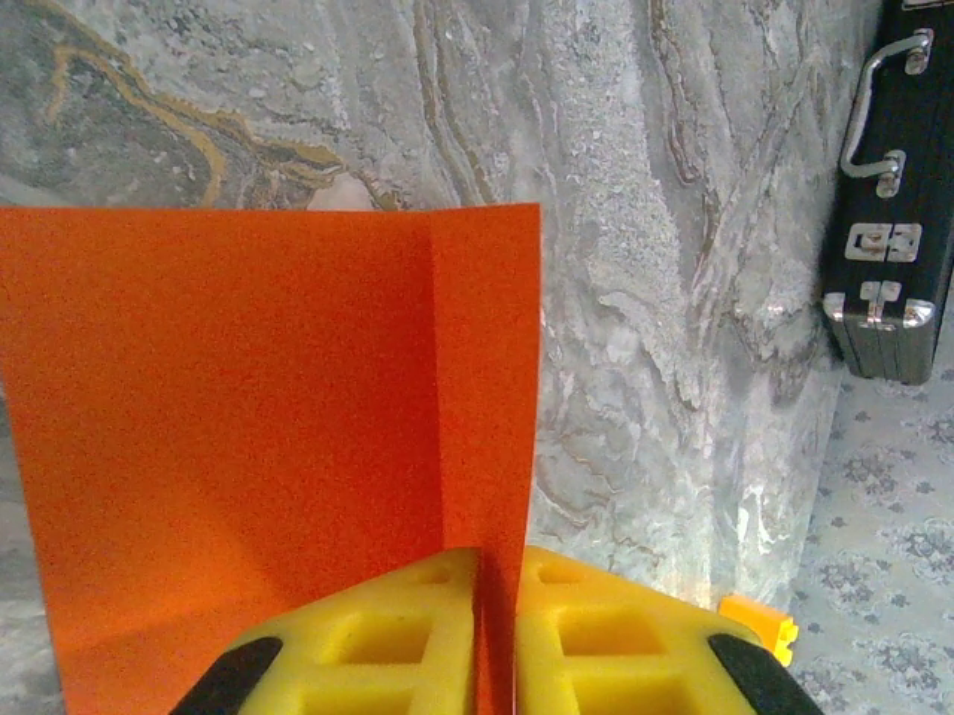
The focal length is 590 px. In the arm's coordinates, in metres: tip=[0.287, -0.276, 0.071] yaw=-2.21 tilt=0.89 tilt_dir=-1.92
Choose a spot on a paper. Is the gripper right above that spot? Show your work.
Paper: at (254, 431)
Where the gripper would land: (309, 487)
Gap right in the image ≈ -0.011 m
Gap up in the image ≈ 0.016 m
Image right, in the arm's axes = (cos(yaw), sin(yaw)) = (cos(-2.21), sin(-2.21)) = (-0.597, -0.803)
Image up, in the arm's axes = (-sin(yaw), cos(yaw)) = (0.803, -0.597)
Move = gap right · image right + gap up · image up = -0.011 · (-0.597, -0.803) + 0.016 · (0.803, -0.597) = (0.019, -0.001) m
Goal = tip + move = (0.287, -0.276) + (0.019, -0.001) = (0.306, -0.277) m
Length of the move = √(0.019² + (-0.001)²) = 0.019 m
Lined up (within 0.02 m)? 0.019 < 0.02, so yes
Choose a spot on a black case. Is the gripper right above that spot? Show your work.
Black case: at (893, 192)
Where the gripper would land: (309, 487)
Gap right in the image ≈ 0.434 m
Gap up in the image ≈ 0.075 m
Image right, in the arm's axes = (cos(yaw), sin(yaw)) = (cos(-2.21), sin(-2.21)) = (-0.597, -0.803)
Image up, in the arm's axes = (-sin(yaw), cos(yaw)) = (0.803, -0.597)
Move = gap right · image right + gap up · image up = 0.434 · (-0.597, -0.803) + 0.075 · (0.803, -0.597) = (-0.199, -0.393) m
Goal = tip + move = (0.287, -0.276) + (-0.199, -0.393) = (0.088, -0.669) m
Length of the move = √((-0.199)² + (-0.393)²) = 0.441 m
Lined up (within 0.02 m)? 0.441 ≥ 0.02, so no
